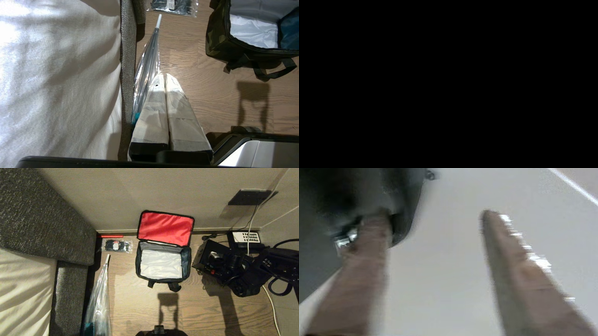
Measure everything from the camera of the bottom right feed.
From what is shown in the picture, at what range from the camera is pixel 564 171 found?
1.518 feet

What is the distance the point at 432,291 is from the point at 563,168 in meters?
0.32

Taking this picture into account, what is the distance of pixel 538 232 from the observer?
46.5cm

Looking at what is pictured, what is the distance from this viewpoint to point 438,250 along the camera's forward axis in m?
0.47

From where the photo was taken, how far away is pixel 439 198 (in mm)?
476

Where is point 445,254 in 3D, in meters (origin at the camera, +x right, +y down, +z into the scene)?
(-0.009, 0.004, 0.466)

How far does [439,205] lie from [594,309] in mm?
322

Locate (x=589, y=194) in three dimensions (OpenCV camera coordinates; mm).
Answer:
(248, -104, 466)

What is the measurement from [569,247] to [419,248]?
265mm

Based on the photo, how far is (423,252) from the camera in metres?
0.47

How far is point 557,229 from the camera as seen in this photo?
46.5 centimetres

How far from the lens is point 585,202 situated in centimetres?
46.8

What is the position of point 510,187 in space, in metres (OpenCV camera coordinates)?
(0.113, -0.121, 0.473)

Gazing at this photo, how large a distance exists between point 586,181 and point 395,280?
379 millimetres

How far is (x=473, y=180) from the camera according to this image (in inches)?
18.73

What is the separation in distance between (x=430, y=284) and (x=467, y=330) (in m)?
0.10

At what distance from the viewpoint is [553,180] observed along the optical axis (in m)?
0.47

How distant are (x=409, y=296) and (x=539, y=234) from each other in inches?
10.34
